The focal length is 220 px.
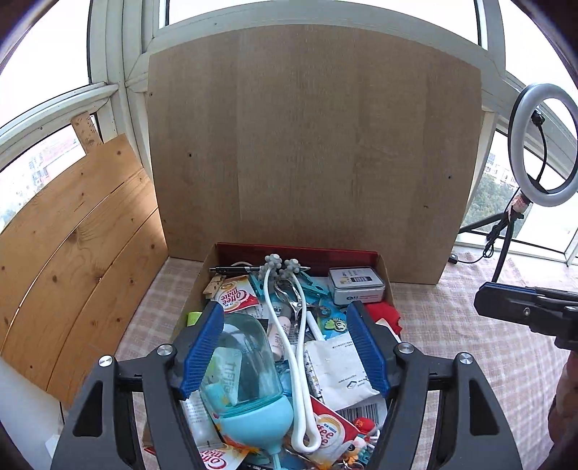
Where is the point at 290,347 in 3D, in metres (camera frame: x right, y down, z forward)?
(0.005, 0.099, 0.199)

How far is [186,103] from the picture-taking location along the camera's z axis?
0.879 feet

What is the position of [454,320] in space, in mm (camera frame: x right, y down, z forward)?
(307, 136, 298)

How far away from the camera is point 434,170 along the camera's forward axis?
26.2 cm

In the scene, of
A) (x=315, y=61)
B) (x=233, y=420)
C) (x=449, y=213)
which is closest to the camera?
(x=233, y=420)

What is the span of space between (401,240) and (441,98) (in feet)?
0.788

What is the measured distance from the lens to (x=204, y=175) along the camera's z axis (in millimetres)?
326

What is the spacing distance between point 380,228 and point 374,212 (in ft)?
0.097

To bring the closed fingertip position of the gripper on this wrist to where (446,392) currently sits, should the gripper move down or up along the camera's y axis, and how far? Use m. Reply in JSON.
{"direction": "down", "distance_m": 0.021}

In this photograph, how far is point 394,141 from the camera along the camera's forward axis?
0.842 ft

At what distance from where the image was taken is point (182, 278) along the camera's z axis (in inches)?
15.17

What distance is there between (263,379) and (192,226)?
0.305m

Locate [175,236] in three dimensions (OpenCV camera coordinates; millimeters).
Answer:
(-215, -18, 396)

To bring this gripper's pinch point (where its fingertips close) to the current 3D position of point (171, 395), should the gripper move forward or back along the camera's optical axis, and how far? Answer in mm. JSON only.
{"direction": "back", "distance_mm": 81}

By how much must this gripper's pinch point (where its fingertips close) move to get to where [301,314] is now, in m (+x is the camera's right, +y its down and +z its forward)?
(0.018, 0.045, 0.117)

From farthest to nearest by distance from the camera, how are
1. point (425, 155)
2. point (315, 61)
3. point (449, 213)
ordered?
point (449, 213) → point (425, 155) → point (315, 61)

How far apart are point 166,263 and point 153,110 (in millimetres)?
302

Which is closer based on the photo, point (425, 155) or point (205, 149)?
point (425, 155)

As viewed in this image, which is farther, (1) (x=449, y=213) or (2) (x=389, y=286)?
(1) (x=449, y=213)

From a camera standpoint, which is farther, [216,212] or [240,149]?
[216,212]

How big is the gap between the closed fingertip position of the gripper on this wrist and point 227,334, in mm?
71

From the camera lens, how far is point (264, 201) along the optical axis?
0.334m

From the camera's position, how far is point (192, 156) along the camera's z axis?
313 mm

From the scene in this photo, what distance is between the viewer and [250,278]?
31.5cm

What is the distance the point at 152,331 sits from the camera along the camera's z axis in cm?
29.8

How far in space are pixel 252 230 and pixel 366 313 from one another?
28.4cm

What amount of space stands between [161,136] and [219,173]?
0.132m
